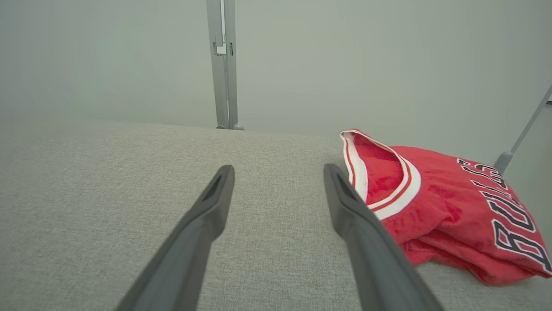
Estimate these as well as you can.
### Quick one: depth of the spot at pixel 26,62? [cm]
71.1 cm

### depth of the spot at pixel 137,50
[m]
0.672 m

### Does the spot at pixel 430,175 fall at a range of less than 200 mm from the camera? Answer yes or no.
no

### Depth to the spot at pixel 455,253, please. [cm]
21.1 cm

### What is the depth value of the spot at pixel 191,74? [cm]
70.1 cm

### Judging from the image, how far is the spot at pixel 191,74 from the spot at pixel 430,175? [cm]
68.9 cm

